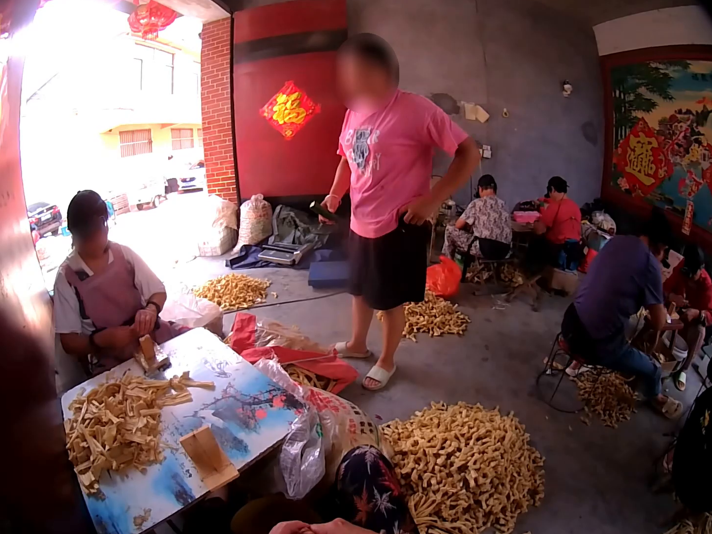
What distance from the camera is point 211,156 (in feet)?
9.006

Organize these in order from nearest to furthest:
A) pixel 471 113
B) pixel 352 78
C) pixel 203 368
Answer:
1. pixel 203 368
2. pixel 352 78
3. pixel 471 113

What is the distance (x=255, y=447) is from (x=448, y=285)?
1697 mm

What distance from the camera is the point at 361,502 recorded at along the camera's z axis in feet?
1.478

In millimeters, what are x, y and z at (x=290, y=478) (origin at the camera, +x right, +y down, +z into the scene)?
(-123, 414, 481)

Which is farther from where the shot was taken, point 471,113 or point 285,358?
point 471,113

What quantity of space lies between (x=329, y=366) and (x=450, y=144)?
0.984 metres

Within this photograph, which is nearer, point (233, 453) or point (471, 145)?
point (233, 453)

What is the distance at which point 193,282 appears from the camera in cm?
217.1

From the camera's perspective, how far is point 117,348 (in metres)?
0.733

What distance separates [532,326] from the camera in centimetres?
169.6

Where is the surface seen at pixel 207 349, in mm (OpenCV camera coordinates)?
(-452, 247, 821)

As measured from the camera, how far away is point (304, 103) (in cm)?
256.1

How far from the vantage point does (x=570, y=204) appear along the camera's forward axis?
1866mm

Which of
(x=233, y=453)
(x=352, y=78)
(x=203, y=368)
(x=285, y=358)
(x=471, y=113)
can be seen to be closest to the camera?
(x=233, y=453)

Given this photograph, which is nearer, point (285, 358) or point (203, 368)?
point (203, 368)

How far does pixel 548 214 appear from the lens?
200.2 centimetres

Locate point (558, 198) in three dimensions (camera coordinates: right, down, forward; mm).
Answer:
(1565, -554, 1924)

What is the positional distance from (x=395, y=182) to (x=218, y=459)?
926mm

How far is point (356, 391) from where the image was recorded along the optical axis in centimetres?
127.5

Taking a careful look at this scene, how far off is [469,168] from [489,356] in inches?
41.68

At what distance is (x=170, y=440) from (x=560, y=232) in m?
2.463

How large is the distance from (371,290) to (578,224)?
1.927m
